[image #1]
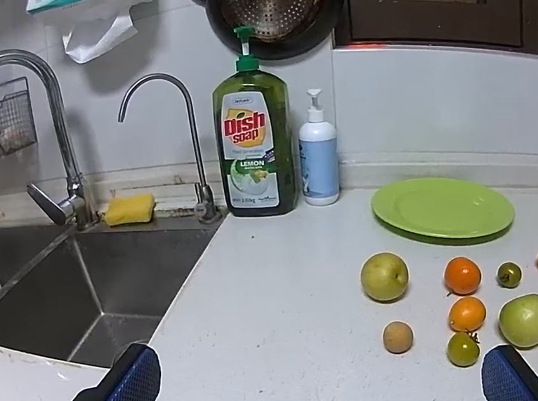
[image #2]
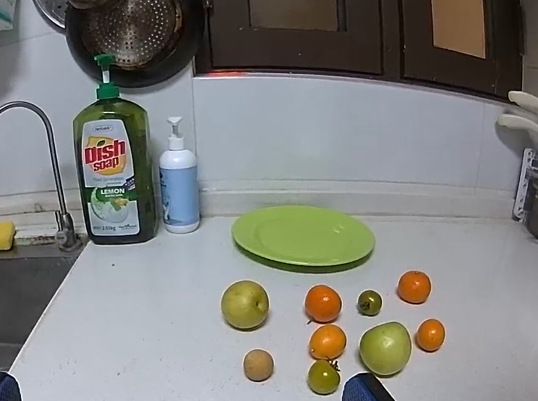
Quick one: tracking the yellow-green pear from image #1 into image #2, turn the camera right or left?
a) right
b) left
b
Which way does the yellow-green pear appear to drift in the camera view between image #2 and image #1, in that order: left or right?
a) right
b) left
a
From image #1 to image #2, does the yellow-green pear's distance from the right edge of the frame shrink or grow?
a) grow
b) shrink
a
